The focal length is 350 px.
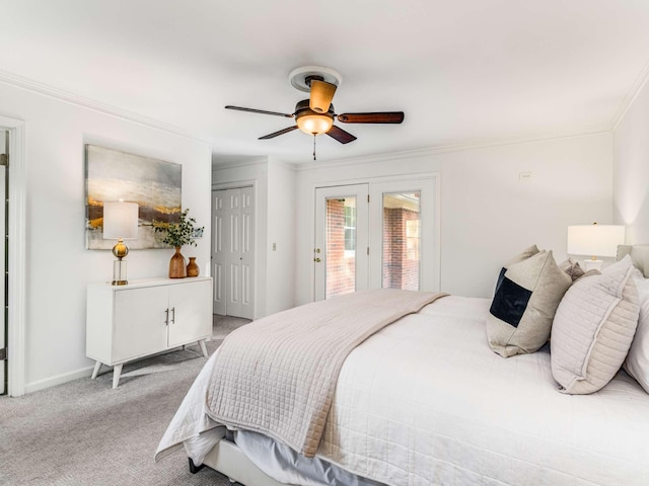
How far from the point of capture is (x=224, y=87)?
2.62m

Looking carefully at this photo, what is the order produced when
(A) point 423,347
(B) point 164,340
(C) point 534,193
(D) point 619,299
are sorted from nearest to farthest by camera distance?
(D) point 619,299 → (A) point 423,347 → (B) point 164,340 → (C) point 534,193

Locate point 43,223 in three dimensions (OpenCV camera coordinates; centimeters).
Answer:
(-211, -15, 263)

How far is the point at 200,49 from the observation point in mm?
2090

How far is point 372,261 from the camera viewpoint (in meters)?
4.68

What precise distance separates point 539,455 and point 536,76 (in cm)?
242

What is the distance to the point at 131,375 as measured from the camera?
2.92m

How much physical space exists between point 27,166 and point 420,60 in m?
2.84

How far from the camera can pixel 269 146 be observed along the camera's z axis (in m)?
4.21

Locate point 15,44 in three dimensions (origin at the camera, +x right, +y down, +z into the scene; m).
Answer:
(-1.81, -1.17, 2.06)

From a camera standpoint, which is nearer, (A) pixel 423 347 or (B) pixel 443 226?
(A) pixel 423 347

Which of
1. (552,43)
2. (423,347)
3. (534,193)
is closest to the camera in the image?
(423,347)

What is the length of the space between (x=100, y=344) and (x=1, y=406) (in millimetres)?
647

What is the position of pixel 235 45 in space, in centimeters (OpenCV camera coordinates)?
(-52, -116, 205)

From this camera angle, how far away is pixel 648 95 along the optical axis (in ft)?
7.54

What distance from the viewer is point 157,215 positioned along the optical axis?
3.38 m

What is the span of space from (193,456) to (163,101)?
260 cm

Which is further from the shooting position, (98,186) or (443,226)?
(443,226)

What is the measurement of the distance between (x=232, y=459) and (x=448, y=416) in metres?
1.03

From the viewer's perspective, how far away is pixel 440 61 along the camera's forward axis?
2.22 m

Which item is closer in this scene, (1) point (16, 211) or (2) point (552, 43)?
(2) point (552, 43)

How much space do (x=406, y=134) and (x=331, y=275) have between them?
2.19 metres

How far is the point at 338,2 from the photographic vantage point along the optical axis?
1.67 meters
